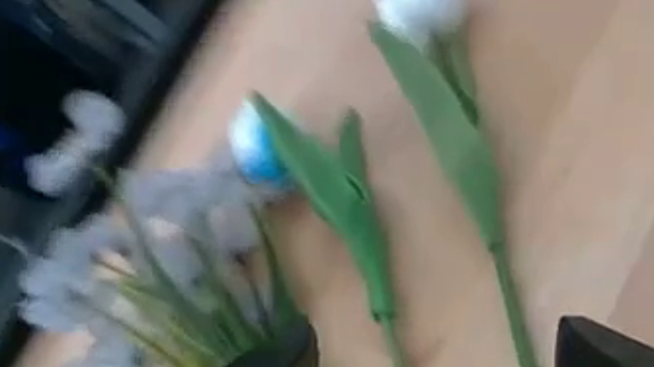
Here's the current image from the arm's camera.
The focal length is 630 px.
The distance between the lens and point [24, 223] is 2622 mm.
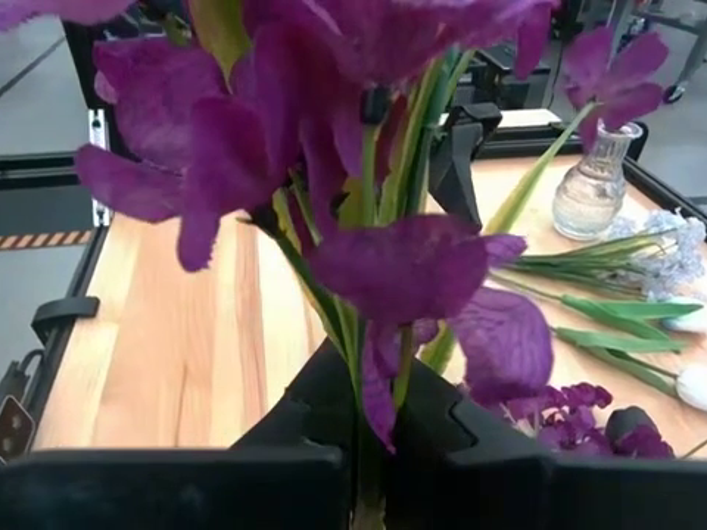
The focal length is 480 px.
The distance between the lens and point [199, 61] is 73 mm.
